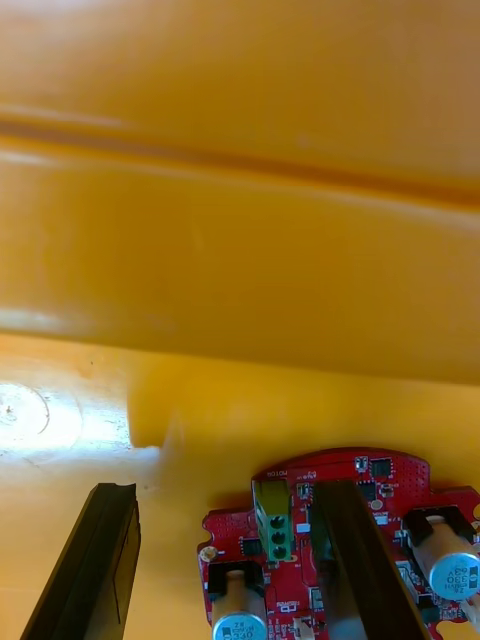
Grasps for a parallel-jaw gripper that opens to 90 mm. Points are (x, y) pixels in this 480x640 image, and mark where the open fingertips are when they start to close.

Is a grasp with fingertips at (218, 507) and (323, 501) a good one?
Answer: Yes

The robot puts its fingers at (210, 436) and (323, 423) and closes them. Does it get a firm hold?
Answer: No

